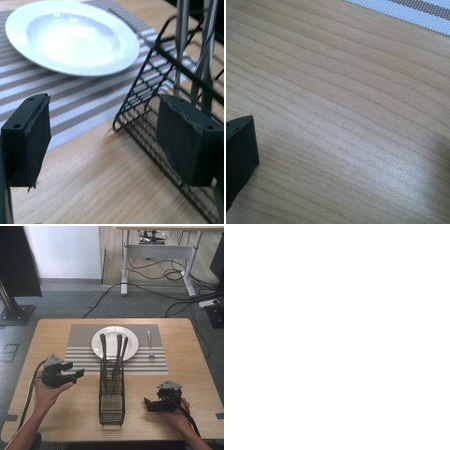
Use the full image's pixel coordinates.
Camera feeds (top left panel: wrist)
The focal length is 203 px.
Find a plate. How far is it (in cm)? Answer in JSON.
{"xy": [71, 35], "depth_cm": 36.1}
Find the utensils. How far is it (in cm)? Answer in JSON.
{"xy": [207, 50], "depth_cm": 19.0}
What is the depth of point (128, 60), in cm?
30.1
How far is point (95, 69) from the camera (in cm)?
27.4
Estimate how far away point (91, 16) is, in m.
0.38
